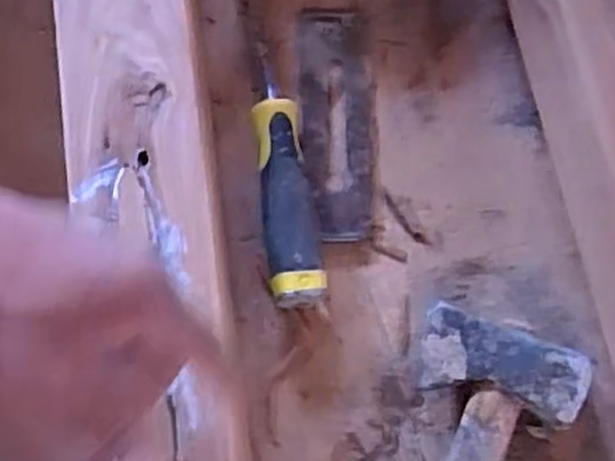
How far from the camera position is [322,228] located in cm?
47.8

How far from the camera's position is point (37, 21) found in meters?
1.29

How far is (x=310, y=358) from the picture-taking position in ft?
1.53

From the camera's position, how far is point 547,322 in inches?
18.82

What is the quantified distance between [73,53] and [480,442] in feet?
1.02

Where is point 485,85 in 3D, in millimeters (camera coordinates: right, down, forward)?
(115, -93, 508)

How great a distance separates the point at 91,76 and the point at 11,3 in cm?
100.8

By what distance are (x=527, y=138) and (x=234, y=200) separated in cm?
19.0

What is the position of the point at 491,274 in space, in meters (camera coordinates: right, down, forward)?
(0.113, 0.027, 0.484)

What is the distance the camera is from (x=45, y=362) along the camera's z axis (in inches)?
10.44

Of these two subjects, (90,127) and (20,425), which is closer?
(90,127)

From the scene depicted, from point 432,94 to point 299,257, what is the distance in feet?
0.48

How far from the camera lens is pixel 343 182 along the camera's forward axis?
48.7 cm

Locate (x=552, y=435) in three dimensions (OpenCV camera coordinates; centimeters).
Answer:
(14.4, 12.0, 46.4)

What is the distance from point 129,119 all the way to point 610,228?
0.859ft

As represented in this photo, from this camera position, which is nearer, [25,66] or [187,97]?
[187,97]

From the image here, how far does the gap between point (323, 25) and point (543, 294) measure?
21.8cm

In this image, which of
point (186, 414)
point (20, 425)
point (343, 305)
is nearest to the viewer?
point (186, 414)

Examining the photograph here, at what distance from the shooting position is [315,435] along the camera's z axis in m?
0.46

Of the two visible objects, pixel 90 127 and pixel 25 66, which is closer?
pixel 90 127

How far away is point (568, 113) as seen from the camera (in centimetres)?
43.8

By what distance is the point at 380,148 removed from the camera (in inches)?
19.41

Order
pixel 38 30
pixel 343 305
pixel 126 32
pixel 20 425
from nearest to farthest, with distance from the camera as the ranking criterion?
pixel 126 32 → pixel 343 305 → pixel 20 425 → pixel 38 30
